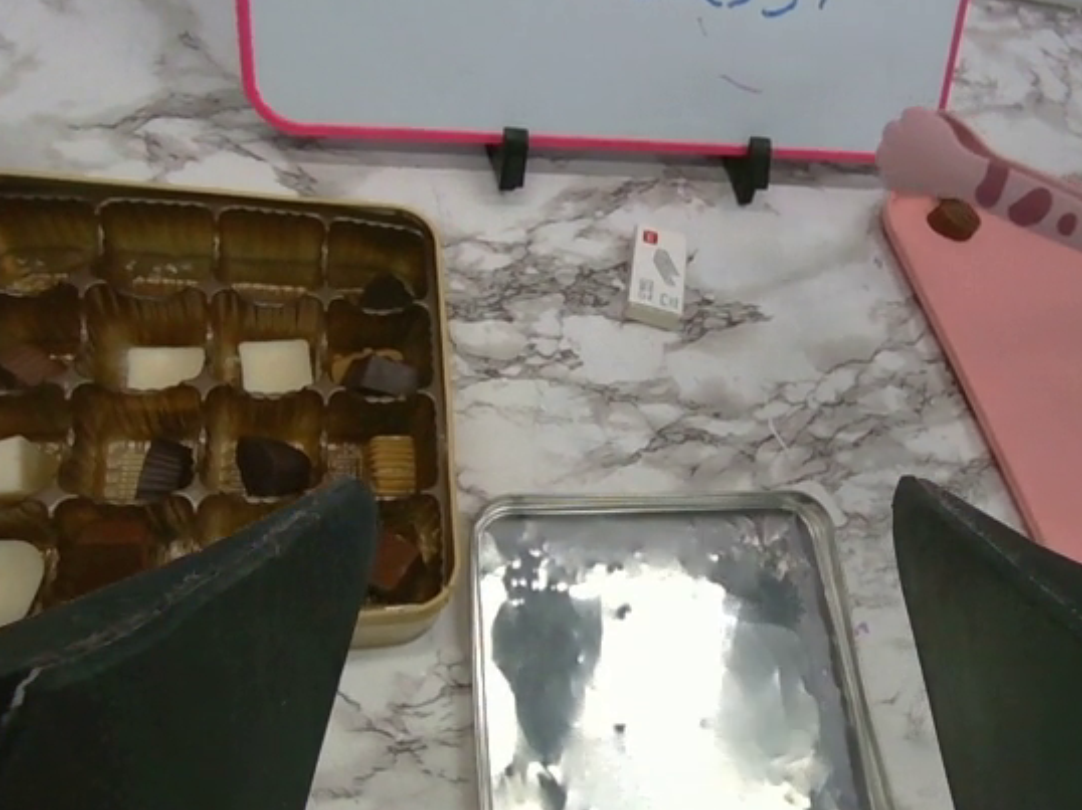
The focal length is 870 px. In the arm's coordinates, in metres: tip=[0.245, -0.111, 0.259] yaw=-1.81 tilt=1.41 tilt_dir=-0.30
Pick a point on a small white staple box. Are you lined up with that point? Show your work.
Small white staple box: pixel (656, 250)
Spot straight below the gripper: (432, 721)
Gap right in the picture ≈ 0.086 m
Gap up in the picture ≈ 0.248 m
Picture right, in the arm's axes = (cos(yaw), sin(yaw)) = (cos(-1.81), sin(-1.81)) = (-0.237, -0.972)
Picture up, in the arm's axes = (-sin(yaw), cos(yaw)) = (0.972, -0.237)
Move = gap right × picture right + gap up × picture up = 0.086 × (-0.237, -0.972) + 0.248 × (0.972, -0.237) = (0.221, -0.142) m
Target = tip + move = (0.245, -0.111) + (0.221, -0.142) = (0.466, -0.253) m
Distance to move = √(0.221² + (-0.142)²) = 0.263 m
Lined up (within 0.02 m)? 0.263 ≥ 0.02, so no
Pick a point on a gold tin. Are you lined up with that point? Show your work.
Gold tin: pixel (81, 266)
Spot straight below the gripper: (432, 721)
Gap right in the picture ≈ -0.167 m
Gap up in the picture ≈ 0.160 m
Picture right, in the arm's axes = (cos(yaw), sin(yaw)) = (cos(-1.81), sin(-1.81)) = (-0.237, -0.972)
Picture up, in the arm's axes = (-sin(yaw), cos(yaw)) = (0.972, -0.237)
Move = gap right × picture right + gap up × picture up = -0.167 × (-0.237, -0.972) + 0.160 × (0.972, -0.237) = (0.195, 0.124) m
Target = tip + move = (0.245, -0.111) + (0.195, 0.124) = (0.440, 0.013) m
Distance to move = √(0.195² + 0.124²) = 0.231 m
Lined up (within 0.02 m)? 0.231 ≥ 0.02, so no
